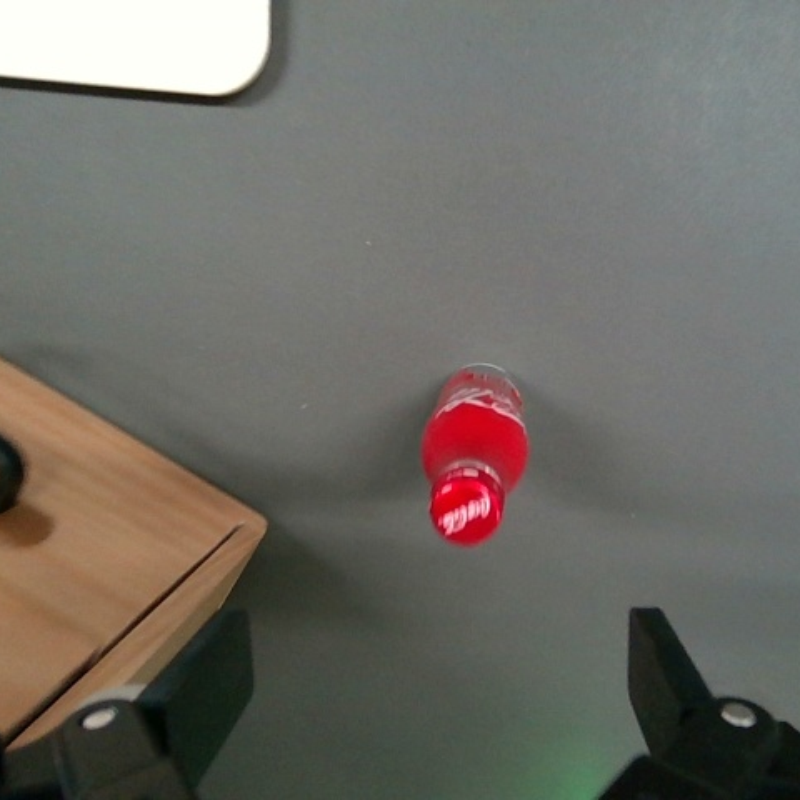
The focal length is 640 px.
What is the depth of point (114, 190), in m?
0.39
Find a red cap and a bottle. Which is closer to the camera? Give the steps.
Red cap: at (467, 495), depth: about 22.8 cm
Bottle: at (474, 445), depth: about 26.3 cm
Compare the depths: 22.8 < 26.3
Closer to the camera: red cap
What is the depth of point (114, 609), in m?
0.29
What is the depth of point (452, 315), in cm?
40.6
